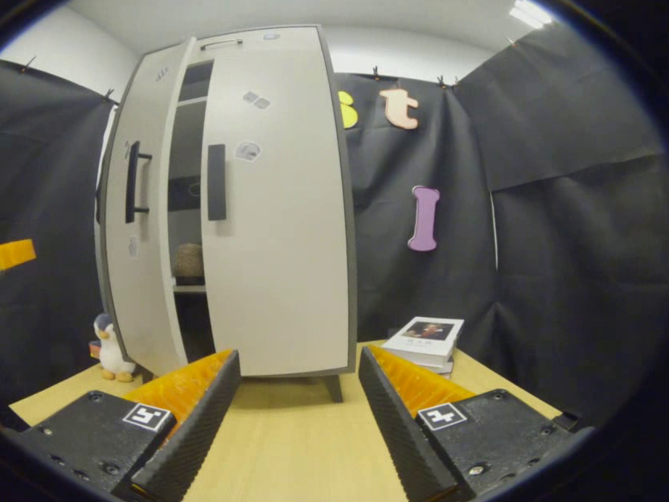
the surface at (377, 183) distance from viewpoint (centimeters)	99.5
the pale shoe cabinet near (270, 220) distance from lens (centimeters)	41.4
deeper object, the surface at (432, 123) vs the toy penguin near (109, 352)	surface at (432, 123)
